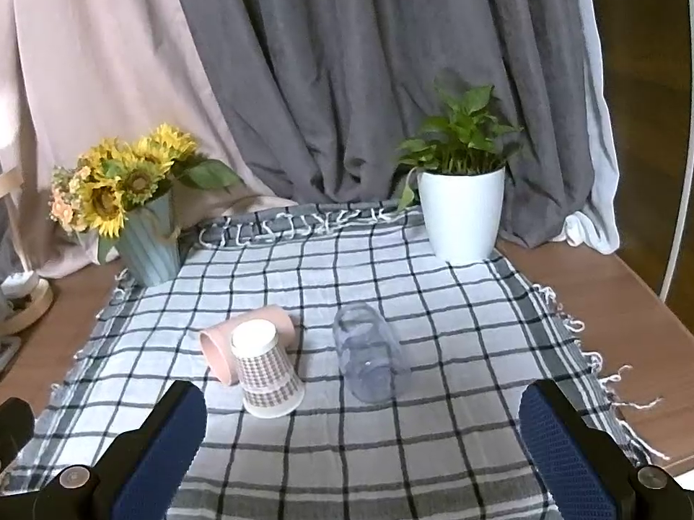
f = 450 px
### If the white potted plant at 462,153 and the pink cup at 213,340 are sorted by x with reverse=True, which ends up last, the white potted plant or the pink cup at 213,340?
the pink cup

### From the camera's view, the space between the dotted paper cup at 273,391 and the white potted plant lies on which side of the white potted plant, right or left?
left

### If the camera pans right, does the pink cup at 213,340 leave the frame later or earlier than whatever is at the centre right now?
earlier

### If pixel rows were numbered from the bottom of the photo upward, which of the white potted plant or the dotted paper cup at 273,391 would sit on a higher-numbered row?
the white potted plant

